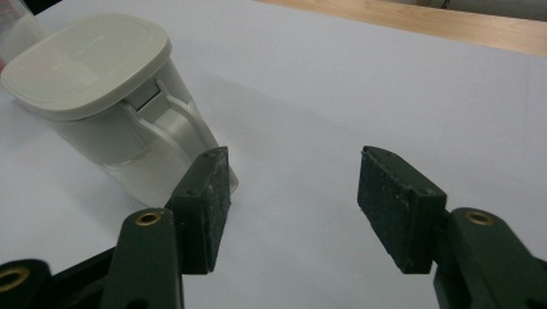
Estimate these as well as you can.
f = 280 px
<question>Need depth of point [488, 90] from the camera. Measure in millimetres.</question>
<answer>Looks like 234 mm.</answer>
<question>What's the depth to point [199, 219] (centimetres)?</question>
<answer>The camera is 7.0 cm from point [199, 219].</answer>
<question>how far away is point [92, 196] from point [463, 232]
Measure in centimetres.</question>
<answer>Best guess: 25.8 cm.</answer>
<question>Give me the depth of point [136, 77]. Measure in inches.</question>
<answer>The depth is 5.0 in.</answer>
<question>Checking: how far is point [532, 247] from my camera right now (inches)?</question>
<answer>Maybe 6.3 in.</answer>
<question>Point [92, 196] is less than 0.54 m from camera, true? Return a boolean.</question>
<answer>True</answer>
